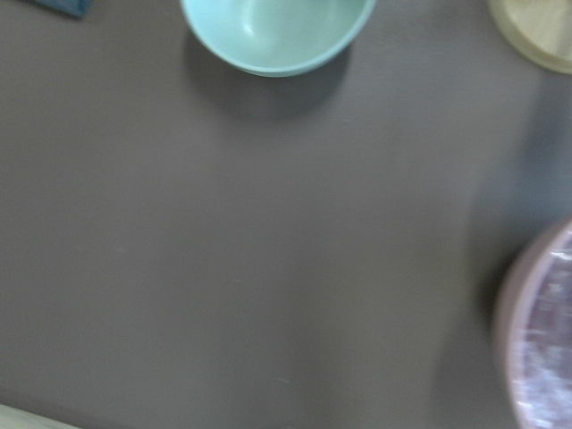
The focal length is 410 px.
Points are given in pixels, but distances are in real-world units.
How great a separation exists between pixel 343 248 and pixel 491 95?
165mm

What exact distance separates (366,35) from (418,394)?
0.28m

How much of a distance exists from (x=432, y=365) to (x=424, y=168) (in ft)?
0.50

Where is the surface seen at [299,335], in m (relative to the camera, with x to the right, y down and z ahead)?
(0.010, 0.097, 0.328)

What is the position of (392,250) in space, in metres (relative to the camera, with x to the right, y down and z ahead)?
(0.083, 0.029, 0.323)

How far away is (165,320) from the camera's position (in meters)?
0.34

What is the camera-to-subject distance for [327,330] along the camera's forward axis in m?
0.33

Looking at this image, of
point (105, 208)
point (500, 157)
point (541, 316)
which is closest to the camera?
point (541, 316)

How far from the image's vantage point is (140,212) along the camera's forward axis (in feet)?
1.11

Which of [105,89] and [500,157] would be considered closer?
[500,157]

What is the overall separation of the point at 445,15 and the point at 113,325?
363mm

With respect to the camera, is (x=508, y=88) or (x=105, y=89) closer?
(x=508, y=88)

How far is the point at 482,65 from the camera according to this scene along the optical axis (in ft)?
1.05

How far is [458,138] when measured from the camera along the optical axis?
32.1cm

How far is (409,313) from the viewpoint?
0.32m

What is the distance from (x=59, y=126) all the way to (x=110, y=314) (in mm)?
162

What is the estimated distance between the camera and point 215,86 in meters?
0.34

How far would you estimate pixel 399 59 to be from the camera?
12.79 inches

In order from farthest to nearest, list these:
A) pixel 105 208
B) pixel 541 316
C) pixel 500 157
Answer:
pixel 105 208, pixel 500 157, pixel 541 316

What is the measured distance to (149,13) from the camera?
340 mm

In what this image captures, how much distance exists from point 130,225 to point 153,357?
108 mm

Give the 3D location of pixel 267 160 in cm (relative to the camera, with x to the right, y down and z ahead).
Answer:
(-1.6, -4.2, 33.1)
